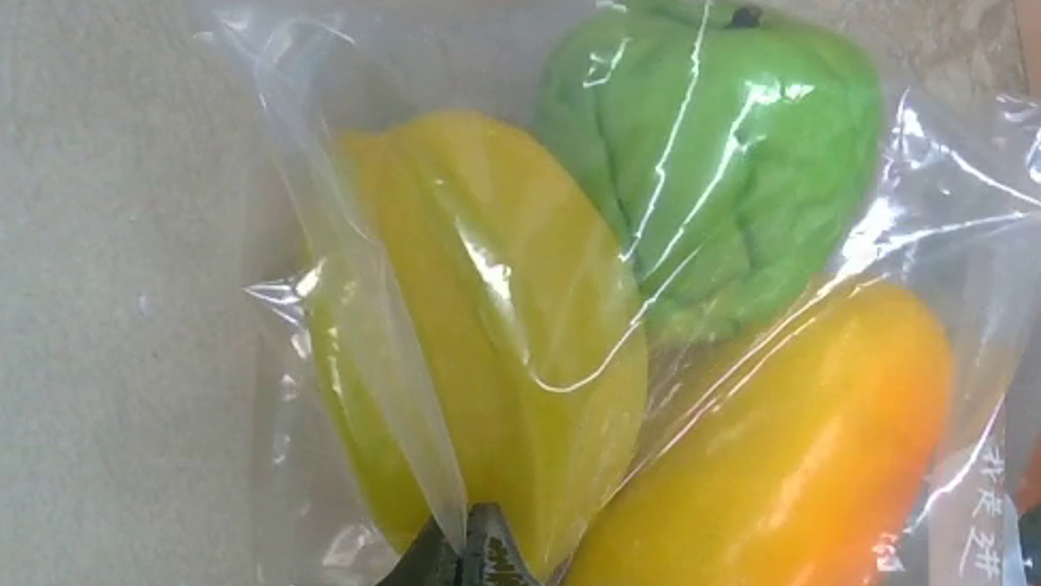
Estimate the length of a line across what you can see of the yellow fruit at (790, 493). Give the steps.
Physical span ≈ 4.7 cm
Edge pixels: (686, 427), (876, 549)
Apparent span = √((876 - 686)² + (549 - 427)²) = 226 px
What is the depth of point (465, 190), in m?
0.135
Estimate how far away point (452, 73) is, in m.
0.178
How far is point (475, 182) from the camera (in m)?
0.136
